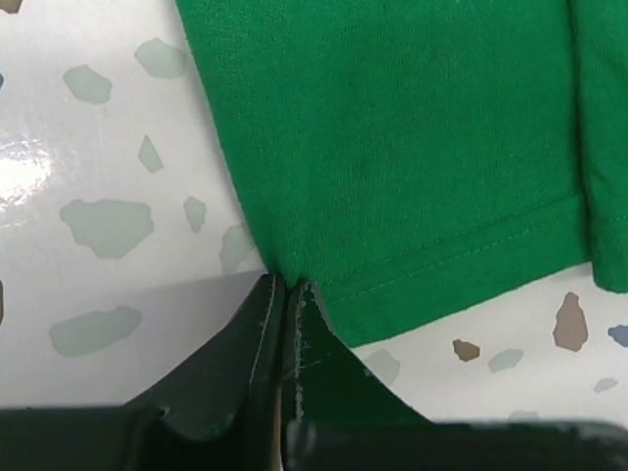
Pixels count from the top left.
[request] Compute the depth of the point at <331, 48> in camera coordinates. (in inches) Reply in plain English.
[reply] The point at <331, 48> lies at roughly 5.4 in from the camera.
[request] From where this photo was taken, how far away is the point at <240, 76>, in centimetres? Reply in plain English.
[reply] From where the picture was taken, the point at <240, 76> is about 13.2 cm away.
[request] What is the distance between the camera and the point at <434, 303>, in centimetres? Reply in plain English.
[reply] Along the camera's viewing axis, the point at <434, 303> is 16.5 cm out.
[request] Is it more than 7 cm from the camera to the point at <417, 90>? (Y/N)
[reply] Y
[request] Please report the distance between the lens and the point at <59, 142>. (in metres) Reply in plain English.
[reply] The z-distance from the camera to the point at <59, 142> is 0.128 m.
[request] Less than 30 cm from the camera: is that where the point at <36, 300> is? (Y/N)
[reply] Y
